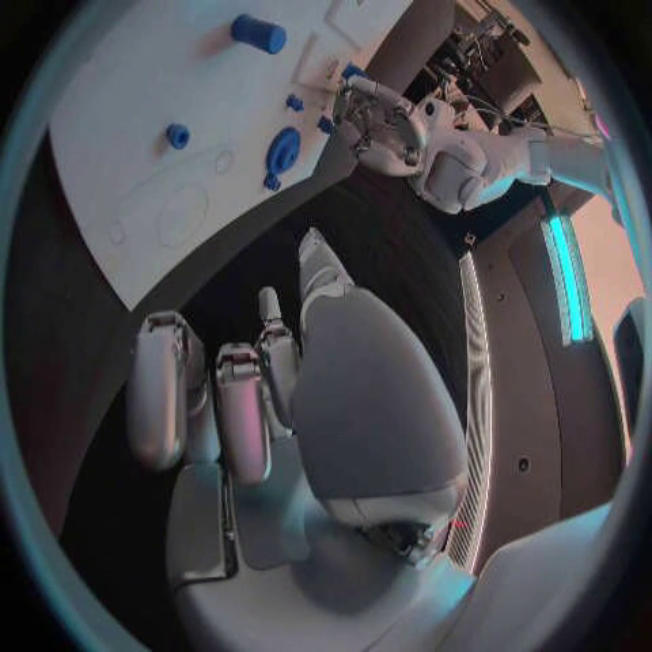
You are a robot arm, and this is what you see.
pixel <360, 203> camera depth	1.35 meters.
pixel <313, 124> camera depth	0.23 meters.
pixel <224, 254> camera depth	0.30 meters.
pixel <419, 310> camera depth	1.24 meters.
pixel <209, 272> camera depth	0.28 meters.
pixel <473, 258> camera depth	2.01 meters.
